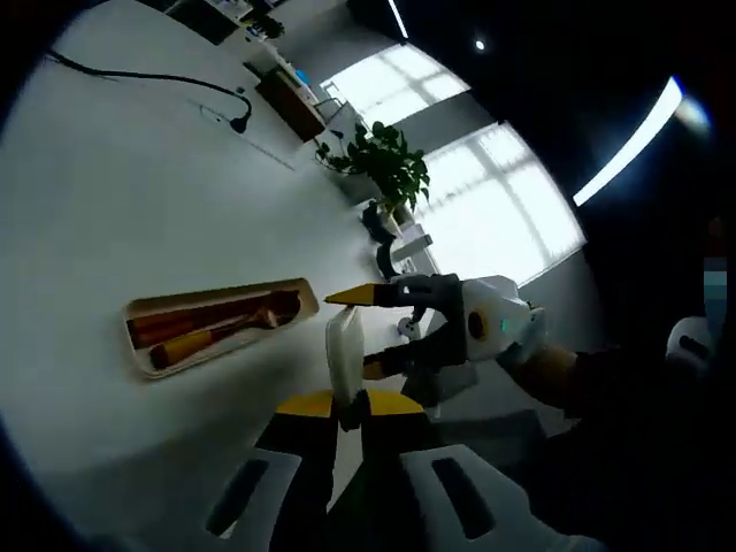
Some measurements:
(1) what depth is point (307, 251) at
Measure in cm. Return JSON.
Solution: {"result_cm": 42}
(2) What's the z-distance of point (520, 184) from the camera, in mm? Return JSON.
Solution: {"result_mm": 2192}
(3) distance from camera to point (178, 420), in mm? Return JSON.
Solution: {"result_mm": 113}
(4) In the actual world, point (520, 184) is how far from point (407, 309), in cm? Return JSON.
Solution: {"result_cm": 241}
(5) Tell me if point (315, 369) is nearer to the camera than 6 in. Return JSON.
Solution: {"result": false}
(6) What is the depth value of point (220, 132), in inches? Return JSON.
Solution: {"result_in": 12}
